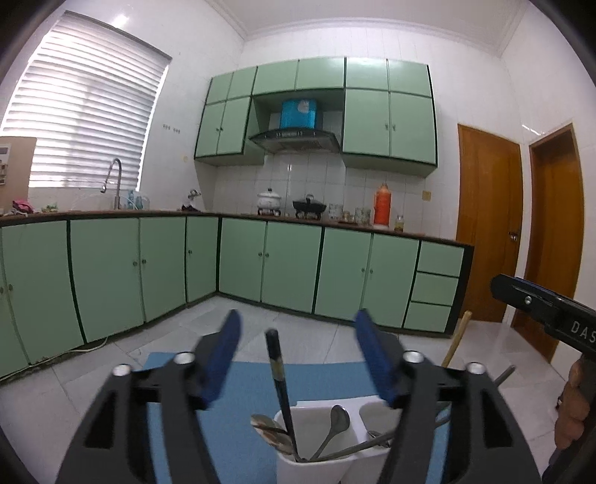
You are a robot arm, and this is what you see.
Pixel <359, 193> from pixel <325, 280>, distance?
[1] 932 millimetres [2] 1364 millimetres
1
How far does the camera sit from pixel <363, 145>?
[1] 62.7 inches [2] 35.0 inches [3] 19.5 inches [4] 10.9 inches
1
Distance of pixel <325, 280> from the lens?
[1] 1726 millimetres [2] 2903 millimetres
1
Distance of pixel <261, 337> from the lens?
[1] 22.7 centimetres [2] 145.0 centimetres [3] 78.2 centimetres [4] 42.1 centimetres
2
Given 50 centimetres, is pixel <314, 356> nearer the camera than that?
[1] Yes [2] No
2
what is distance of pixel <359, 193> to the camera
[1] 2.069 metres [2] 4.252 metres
1
